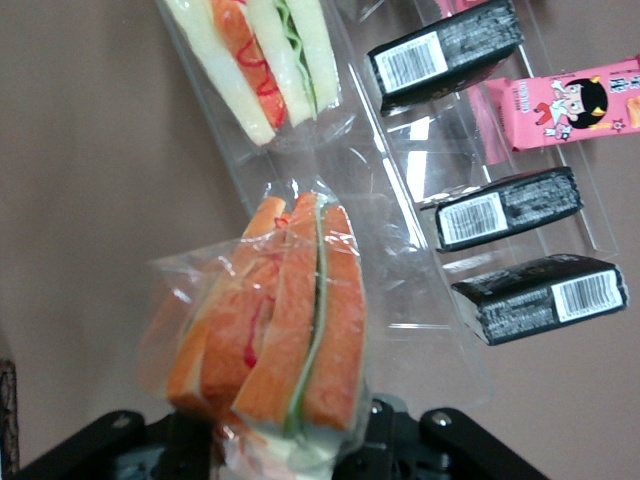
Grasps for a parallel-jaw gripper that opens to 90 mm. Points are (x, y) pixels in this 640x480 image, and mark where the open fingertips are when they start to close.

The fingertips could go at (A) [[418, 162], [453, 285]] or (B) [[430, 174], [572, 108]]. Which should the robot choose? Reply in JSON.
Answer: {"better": "A", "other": "slips"}

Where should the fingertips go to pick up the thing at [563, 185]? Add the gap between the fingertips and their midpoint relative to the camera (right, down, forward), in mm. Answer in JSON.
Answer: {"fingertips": [[470, 168], [494, 251]], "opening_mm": 50, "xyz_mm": [91, -17, 222]}

